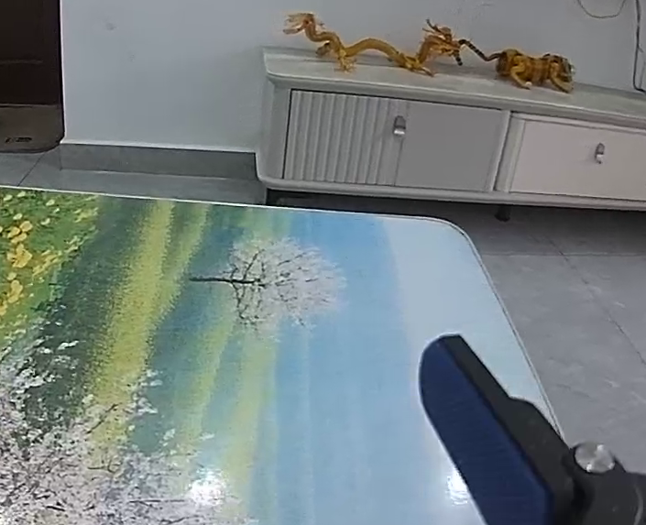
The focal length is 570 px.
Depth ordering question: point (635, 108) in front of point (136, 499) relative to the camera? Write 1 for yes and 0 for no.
0

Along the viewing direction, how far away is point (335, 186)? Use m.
The camera sees point (335, 186) at a depth of 1.4 metres.

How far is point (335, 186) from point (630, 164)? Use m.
From point (335, 186) to point (630, 164) it is 0.9 metres.

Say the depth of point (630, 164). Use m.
In camera coordinates, point (630, 164) has a depth of 1.5 metres.

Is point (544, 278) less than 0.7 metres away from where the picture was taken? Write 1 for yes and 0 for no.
0

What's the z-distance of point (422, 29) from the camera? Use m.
Point (422, 29) sits 1.5 metres from the camera.

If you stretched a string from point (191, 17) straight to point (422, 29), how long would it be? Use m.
Going straight from point (191, 17) to point (422, 29) covers 0.7 metres.

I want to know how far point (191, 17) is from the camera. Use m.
The camera is separated from point (191, 17) by 1.4 metres.

